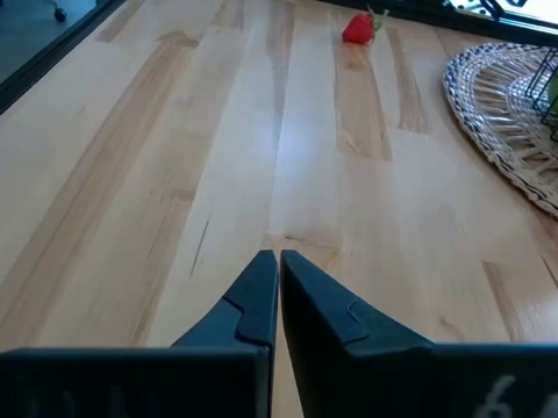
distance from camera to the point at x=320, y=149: 282 mm.
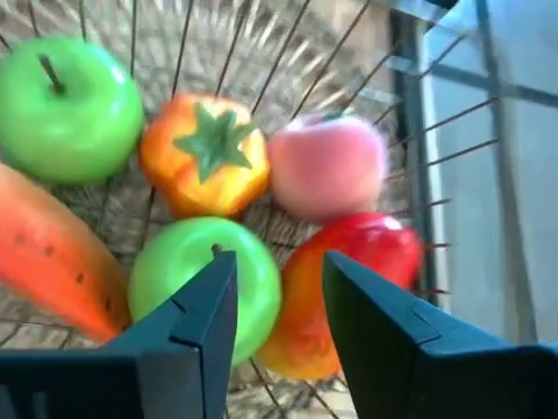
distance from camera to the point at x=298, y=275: 194 mm.
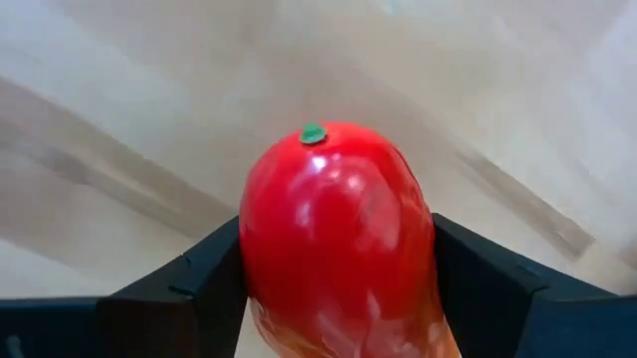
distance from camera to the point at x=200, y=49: 120 mm.
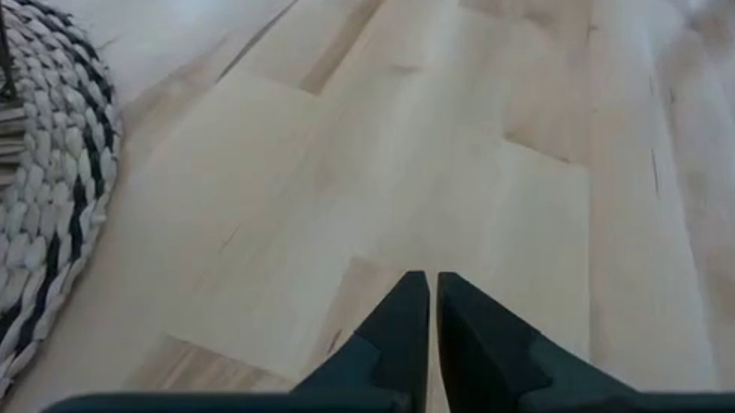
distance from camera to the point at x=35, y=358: 133 mm.
